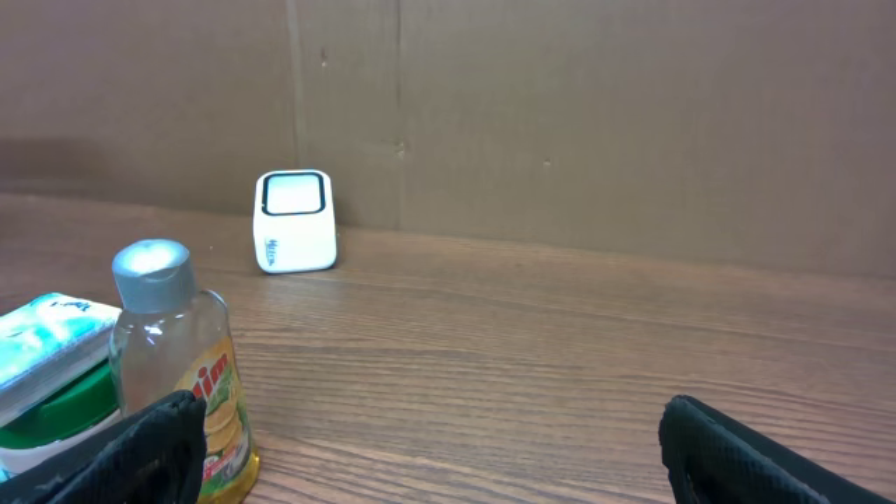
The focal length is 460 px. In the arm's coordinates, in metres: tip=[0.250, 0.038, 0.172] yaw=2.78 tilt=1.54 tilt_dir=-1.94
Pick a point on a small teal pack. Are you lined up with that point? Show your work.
Small teal pack: at (53, 331)
Where the gripper would land if it went straight down: below the picture
Gap right in the picture ~ -0.202 m
Gap up in the picture ~ 0.121 m
Picture right, in the arm's axes = (cos(yaw), sin(yaw)) = (cos(2.78), sin(2.78)) = (-0.935, 0.354)
Picture up, in the arm's axes = (-sin(yaw), cos(yaw)) = (-0.354, -0.935)
Move = gap right * picture right + gap up * picture up = -0.202 * (-0.935, 0.354) + 0.121 * (-0.354, -0.935) = (0.146, -0.185) m
New position = tip + move = (0.250, 0.038) + (0.146, -0.185) = (0.396, -0.147) m
Length of the move = sqrt(0.146**2 + (-0.185)**2) = 0.236 m
Lined up (within 0.02 m)? 0.236 >= 0.02, so no
